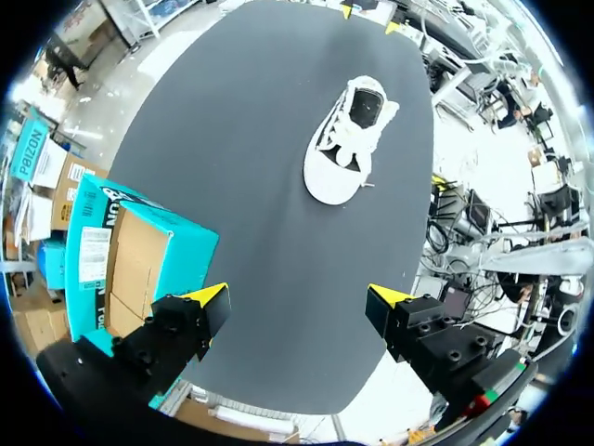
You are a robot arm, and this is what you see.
[request] Check the photo: how much farther is the spot at (437, 245) than the spot at (350, 365)?
[a] 27.7 inches [b] 16.8 inches
[reply] [a] 27.7 inches
[request] Can you tell how far the spot at (459, 190) is from the camera?
[a] 60.0 inches [b] 33.9 inches
[reply] [b] 33.9 inches
[request] Say the depth of the spot at (312, 163).
[a] 20.6 inches [b] 11.1 inches [c] 38.1 inches [d] 6.0 inches
[reply] [b] 11.1 inches
[request] The spot at (284, 181) or the spot at (440, 122), which one's closer?
[a] the spot at (284, 181) [b] the spot at (440, 122)
[reply] [a] the spot at (284, 181)
[request] What's the distance from my viewpoint to the spot at (393, 298)?
[a] 21.0 inches [b] 11.4 inches [c] 6.2 inches [d] 3.4 inches
[reply] [d] 3.4 inches
